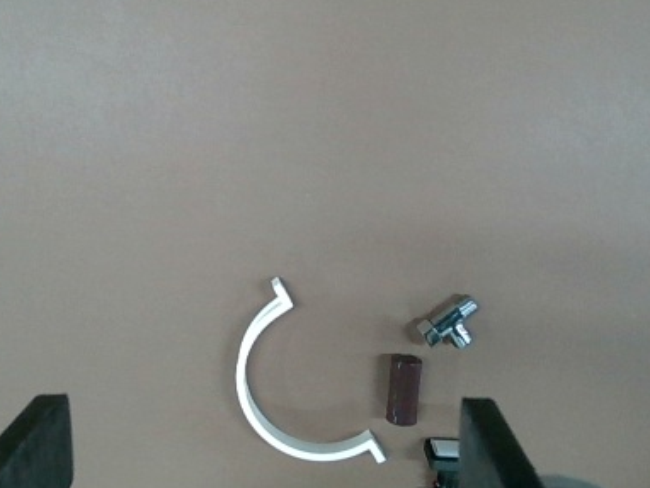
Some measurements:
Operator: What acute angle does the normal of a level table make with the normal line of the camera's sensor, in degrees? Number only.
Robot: 10
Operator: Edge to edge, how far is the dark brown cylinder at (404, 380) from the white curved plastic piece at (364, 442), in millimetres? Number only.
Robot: 22
